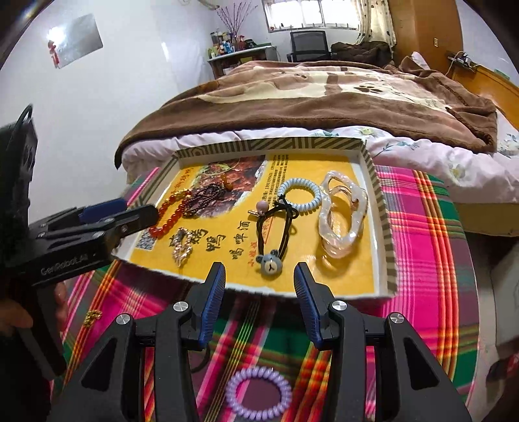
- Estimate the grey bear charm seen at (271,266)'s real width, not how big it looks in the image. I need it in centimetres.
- ~2.0cm
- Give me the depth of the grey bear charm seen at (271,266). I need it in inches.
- ~7.0in
